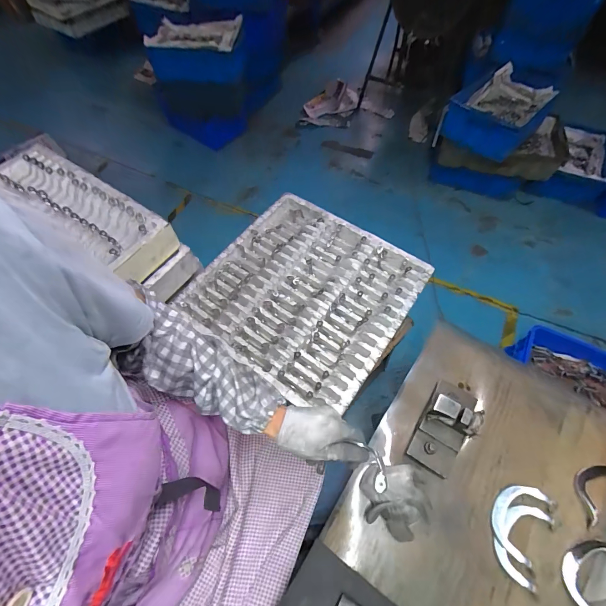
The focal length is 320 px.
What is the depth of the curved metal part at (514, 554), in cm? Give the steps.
Endpoints: (536, 507), (518, 584)
Actual size: about 10.5 cm
Size in pixels = sqrt((536 - 518)^2 + (584 - 507)^2) = 79 px
Depth = focal length * actual size / size in pixels = 320 * 10.5 / 79 = 42.5 cm
